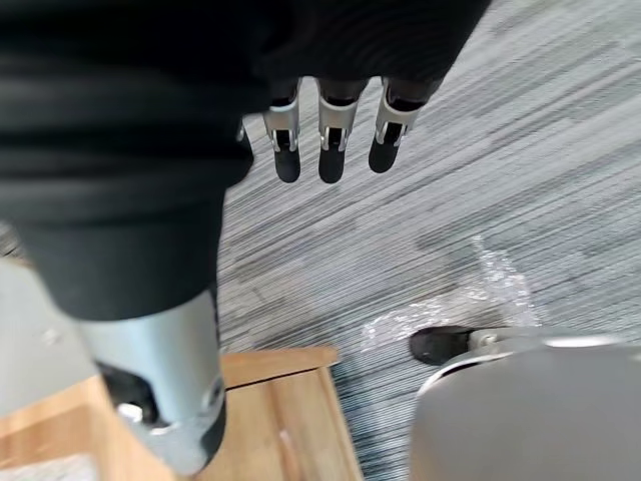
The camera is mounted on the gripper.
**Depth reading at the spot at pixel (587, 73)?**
It's roughly 55.0 centimeters from the lens.

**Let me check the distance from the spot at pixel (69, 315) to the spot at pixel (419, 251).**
Best guess: 61.2 centimeters.

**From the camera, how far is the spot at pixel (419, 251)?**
The depth is 61.0 centimeters.

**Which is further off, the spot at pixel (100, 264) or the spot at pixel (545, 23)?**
The spot at pixel (545, 23) is further.

